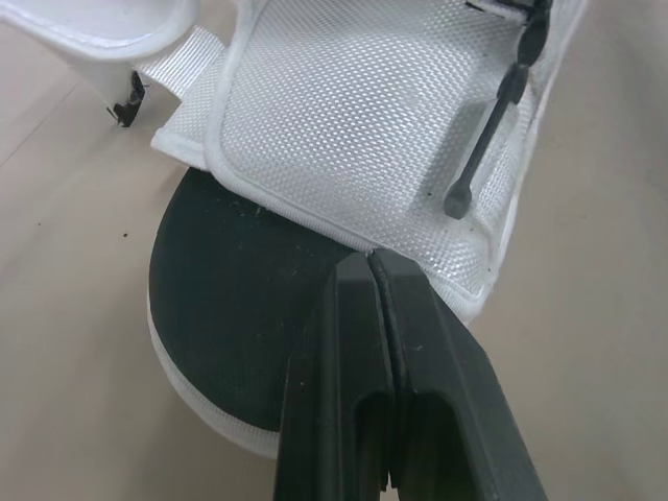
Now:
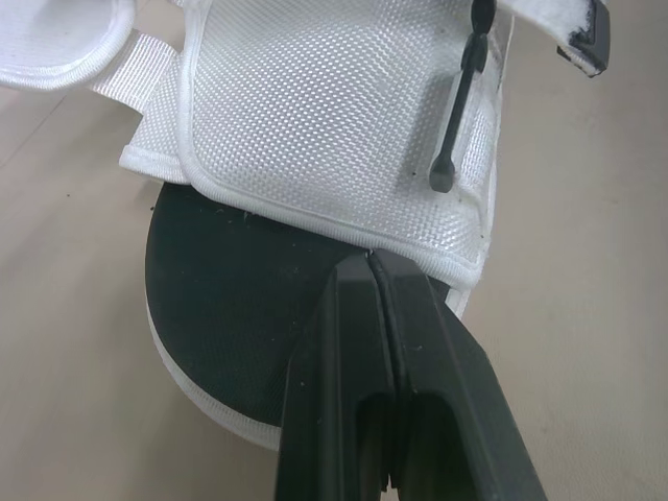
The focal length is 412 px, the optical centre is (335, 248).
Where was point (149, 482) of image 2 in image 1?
out of view
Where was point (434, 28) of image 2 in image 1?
moved
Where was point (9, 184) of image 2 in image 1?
out of view
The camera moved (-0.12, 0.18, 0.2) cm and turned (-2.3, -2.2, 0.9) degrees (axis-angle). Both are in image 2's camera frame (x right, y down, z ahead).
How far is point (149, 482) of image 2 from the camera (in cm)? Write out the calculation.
Same point in image 1: out of view, so can't triangulate
Depth by eye ≈ 9.8 cm
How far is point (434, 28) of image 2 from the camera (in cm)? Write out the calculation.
Same point in image 1: it moved, so can't triangulate
Depth by eye ≈ 9.2 cm
